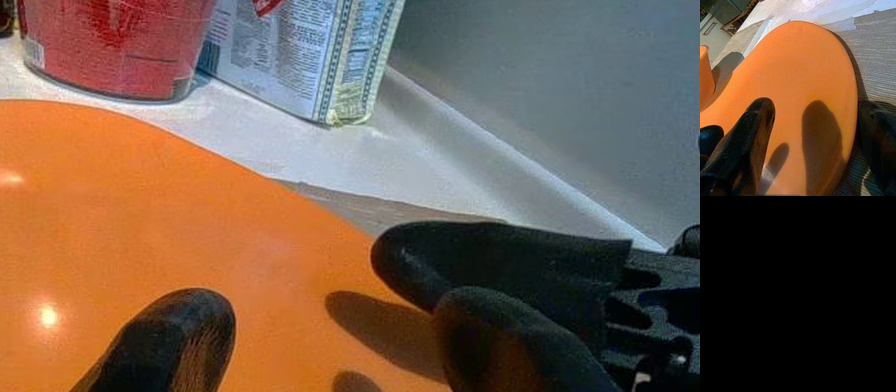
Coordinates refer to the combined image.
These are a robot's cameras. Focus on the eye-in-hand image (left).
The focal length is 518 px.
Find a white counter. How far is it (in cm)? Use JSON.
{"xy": [445, 161], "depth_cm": 37.0}
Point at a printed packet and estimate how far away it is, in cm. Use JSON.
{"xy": [311, 34], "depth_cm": 33.8}
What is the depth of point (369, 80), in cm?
38.4
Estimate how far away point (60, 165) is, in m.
0.19
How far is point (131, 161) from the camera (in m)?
0.21
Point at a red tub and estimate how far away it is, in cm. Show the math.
Location: (113, 20)
Opposite edges: (20, 29), (206, 29)
Apparent span = 206 - 20 = 186 px
Real span: about 10.7 cm
Depth = focal length * real span / apparent span = 518 * 10.7 / 186 = 29.8 cm
